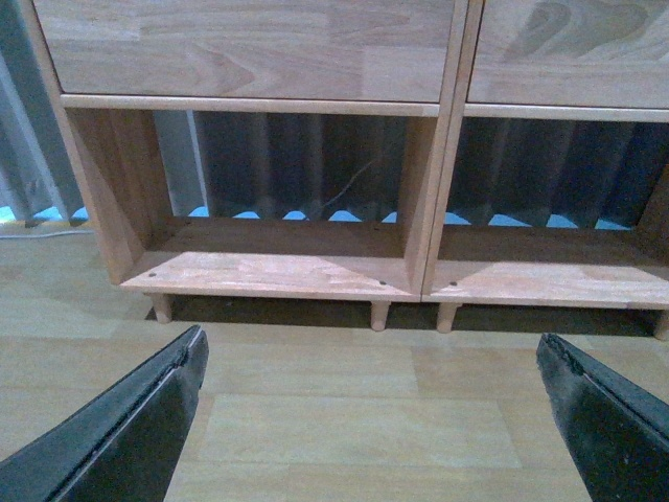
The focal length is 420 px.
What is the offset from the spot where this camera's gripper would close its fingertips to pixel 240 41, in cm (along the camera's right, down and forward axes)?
(-13.0, -30.2, 43.8)

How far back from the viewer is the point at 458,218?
3.317ft

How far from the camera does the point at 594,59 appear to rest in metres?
0.545

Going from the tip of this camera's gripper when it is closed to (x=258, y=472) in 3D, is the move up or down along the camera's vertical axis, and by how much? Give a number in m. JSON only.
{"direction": "down", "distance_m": 0.294}

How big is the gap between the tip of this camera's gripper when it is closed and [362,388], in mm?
678

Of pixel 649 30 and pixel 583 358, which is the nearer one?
pixel 583 358

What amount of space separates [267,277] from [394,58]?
17.60 inches

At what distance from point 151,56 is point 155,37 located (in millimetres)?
26

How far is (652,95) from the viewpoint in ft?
1.840

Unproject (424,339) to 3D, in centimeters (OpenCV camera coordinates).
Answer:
(18.4, 16.7, 84.9)

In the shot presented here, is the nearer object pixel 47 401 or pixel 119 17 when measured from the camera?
pixel 119 17

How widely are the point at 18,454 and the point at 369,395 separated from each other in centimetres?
71.0

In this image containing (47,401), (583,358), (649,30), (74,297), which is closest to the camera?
(583,358)

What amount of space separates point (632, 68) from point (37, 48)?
791 millimetres

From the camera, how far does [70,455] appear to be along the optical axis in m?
0.062

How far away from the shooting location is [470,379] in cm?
76.7

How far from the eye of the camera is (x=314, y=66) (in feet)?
1.820

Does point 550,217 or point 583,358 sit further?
point 550,217

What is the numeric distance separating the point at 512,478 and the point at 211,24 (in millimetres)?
751

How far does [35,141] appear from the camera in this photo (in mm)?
1019

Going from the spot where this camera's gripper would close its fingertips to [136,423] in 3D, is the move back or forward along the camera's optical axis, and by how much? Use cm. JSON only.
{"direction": "back", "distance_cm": 3.0}

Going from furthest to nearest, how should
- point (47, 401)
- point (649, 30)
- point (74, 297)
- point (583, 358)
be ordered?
point (74, 297) → point (47, 401) → point (649, 30) → point (583, 358)

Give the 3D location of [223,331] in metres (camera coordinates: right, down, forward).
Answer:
(-0.230, 0.153, 0.864)

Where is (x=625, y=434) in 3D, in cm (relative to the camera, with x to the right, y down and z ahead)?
(5.3, 3.2, 7.5)

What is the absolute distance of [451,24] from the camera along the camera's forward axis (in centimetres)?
52.4

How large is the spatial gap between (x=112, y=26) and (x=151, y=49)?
5.3 centimetres

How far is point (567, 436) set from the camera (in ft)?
0.296
